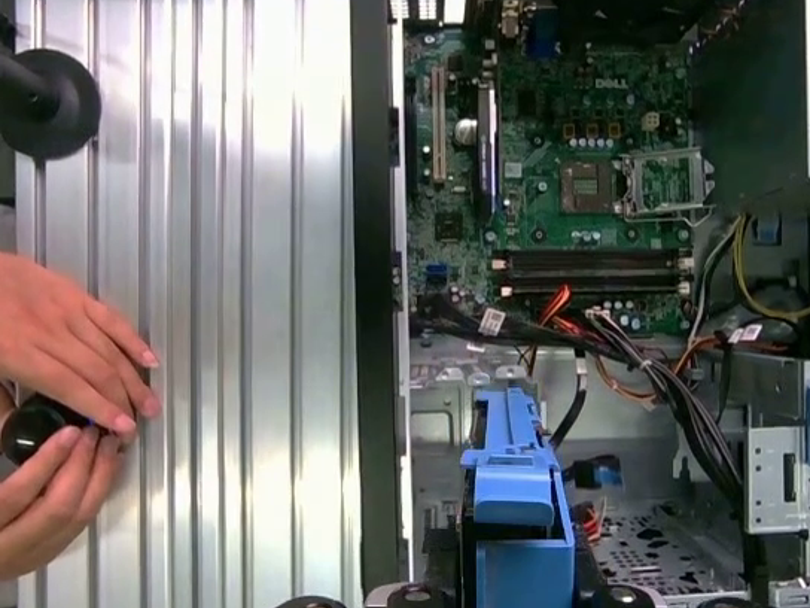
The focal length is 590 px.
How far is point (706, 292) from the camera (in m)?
0.48
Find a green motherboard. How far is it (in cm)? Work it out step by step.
Pixel: (597, 169)
Edge pixels: (540, 306), (560, 56)
Span in the image = sqrt((560 - 540)**2 + (306 - 56)**2) = 251 px
Physical span ~ 19.9 cm
Distance from the camera = focal length * physical span / span in the image = 590 * 19.9 / 251 = 46.8 cm
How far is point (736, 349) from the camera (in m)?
0.41
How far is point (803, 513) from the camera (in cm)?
33.7
